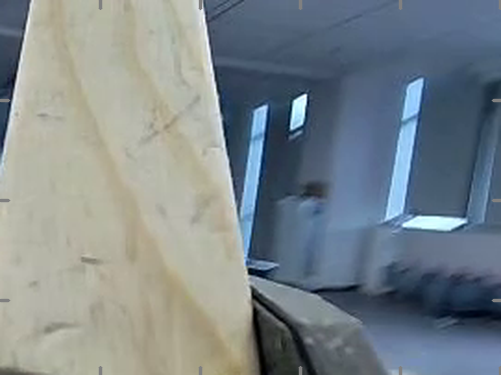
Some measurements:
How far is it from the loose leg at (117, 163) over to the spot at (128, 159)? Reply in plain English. I get 0.2 centimetres.
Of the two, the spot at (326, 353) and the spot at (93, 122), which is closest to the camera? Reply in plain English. The spot at (326, 353), it seems.
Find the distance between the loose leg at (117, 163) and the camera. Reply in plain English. Somewhere near 8.6 centimetres.
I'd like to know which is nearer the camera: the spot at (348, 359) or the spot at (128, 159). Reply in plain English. The spot at (348, 359) is closer to the camera.
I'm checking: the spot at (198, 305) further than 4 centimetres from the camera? Yes.
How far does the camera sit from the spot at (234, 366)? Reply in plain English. Looks like 7.1 centimetres.
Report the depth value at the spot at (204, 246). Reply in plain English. Depth: 8.3 centimetres.
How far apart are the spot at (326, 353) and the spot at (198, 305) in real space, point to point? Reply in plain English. That's roughly 2.0 centimetres.
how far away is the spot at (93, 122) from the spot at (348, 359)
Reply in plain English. Around 5.1 centimetres, point to point.
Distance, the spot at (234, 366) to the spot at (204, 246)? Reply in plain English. It's about 1.9 centimetres.
